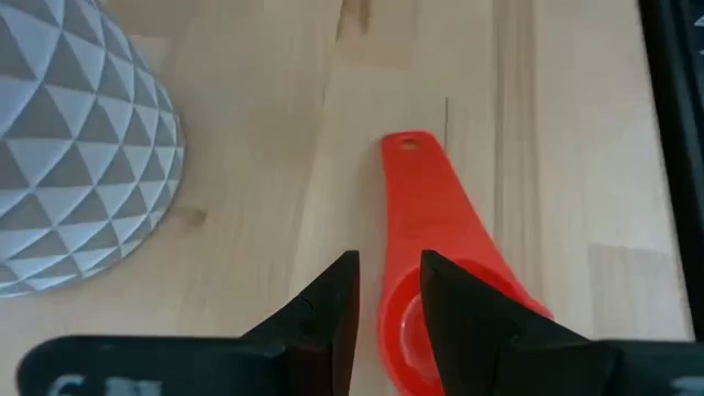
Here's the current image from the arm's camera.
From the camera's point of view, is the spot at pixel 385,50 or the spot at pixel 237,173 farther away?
The spot at pixel 385,50.
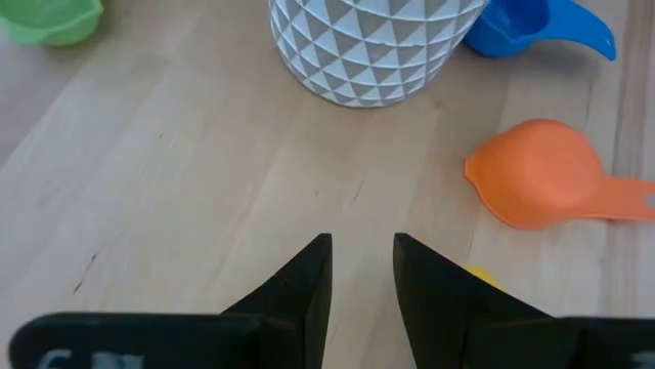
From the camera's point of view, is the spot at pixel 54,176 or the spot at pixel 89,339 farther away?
The spot at pixel 54,176.
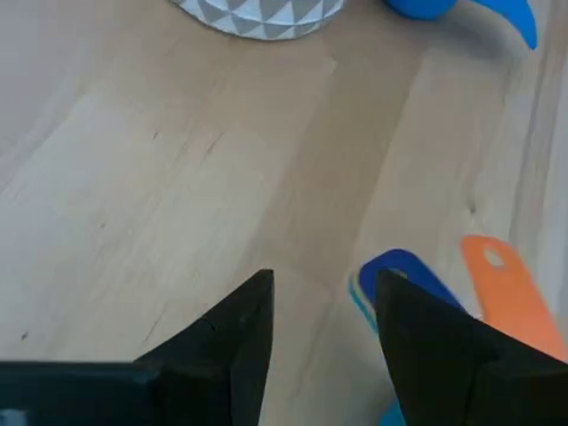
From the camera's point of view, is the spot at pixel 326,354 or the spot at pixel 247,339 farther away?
The spot at pixel 326,354.
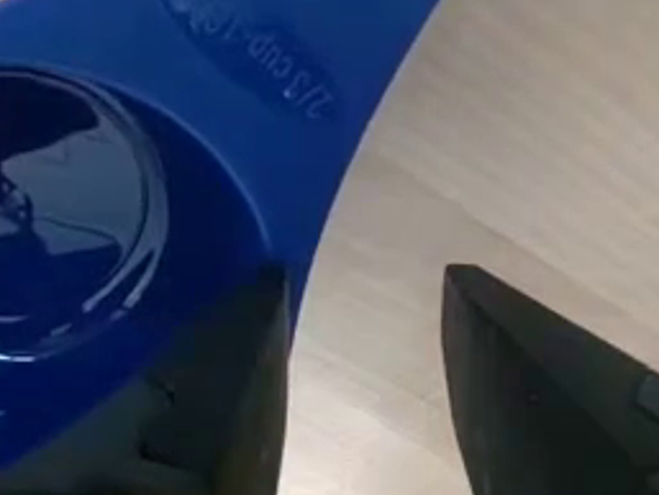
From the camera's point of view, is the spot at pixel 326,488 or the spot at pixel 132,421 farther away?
The spot at pixel 326,488.
